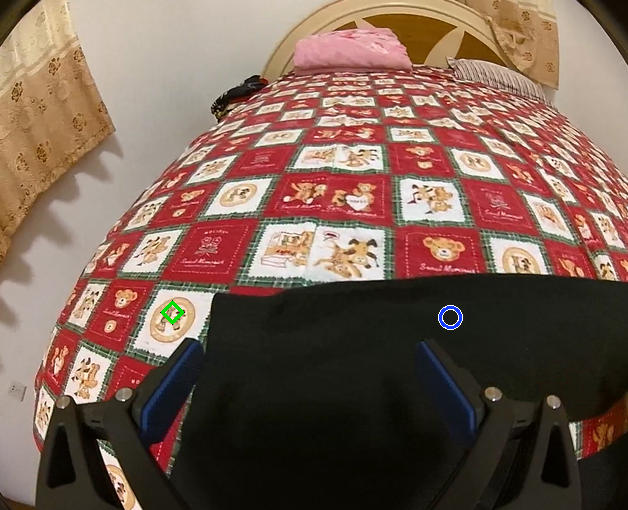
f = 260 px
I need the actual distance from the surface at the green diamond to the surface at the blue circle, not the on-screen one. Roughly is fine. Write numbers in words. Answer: ten inches
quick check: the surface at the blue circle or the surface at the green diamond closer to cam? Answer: the surface at the blue circle
